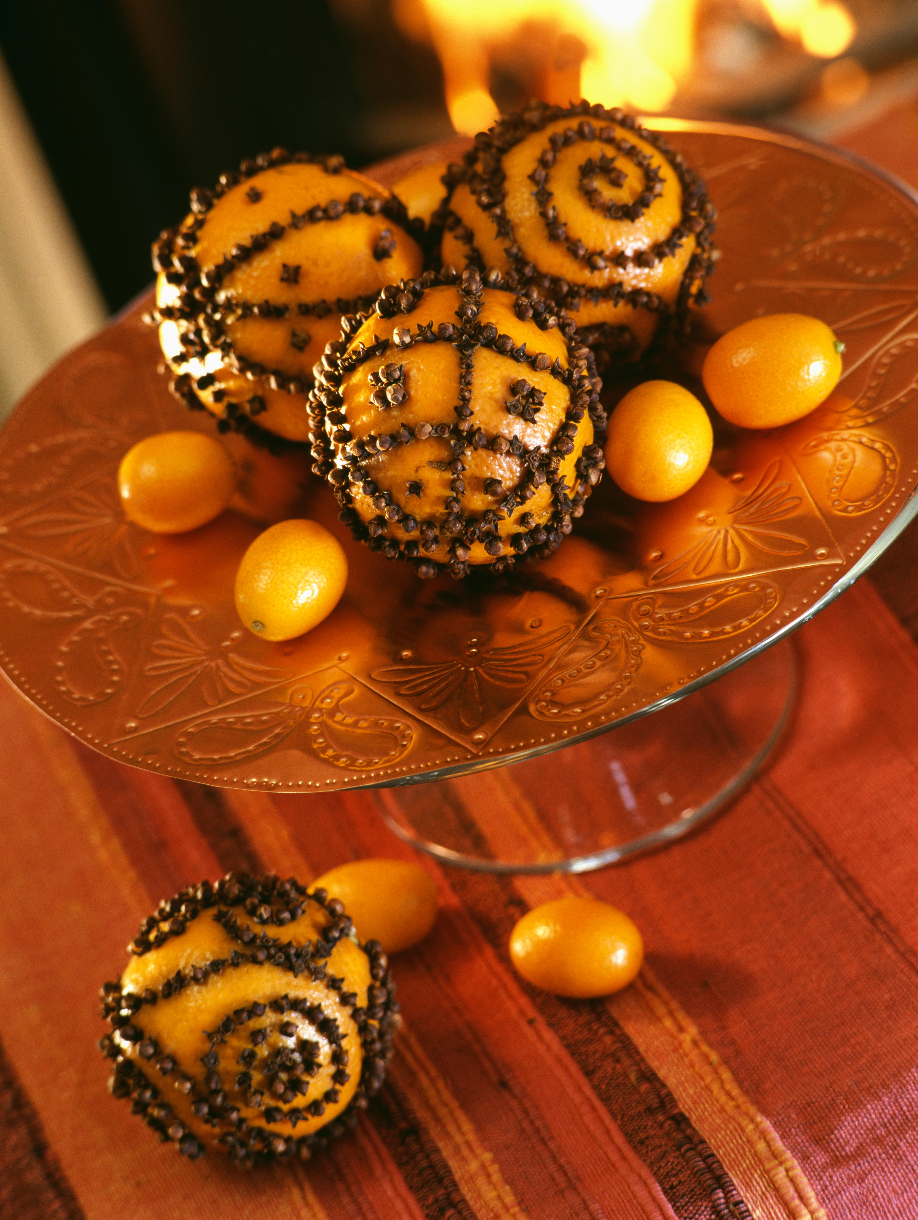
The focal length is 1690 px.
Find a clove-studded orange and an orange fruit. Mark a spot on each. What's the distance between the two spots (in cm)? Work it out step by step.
Clove-studded orange: pixel (459, 423), depth ≈ 41.7 cm
Orange fruit: pixel (772, 370), depth ≈ 44.6 cm
Difference across the image ≈ 8.4 cm
Depth difference = 44.6 − 41.7 = 2.9 cm
Distance = √(difference across the image² + depth difference²) = √(8.4² + 2.9²) = 8.9 cm
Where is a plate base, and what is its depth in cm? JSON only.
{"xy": [609, 783], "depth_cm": 52.2}
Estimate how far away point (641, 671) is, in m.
0.409
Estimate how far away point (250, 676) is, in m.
0.442
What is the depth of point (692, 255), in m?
0.464
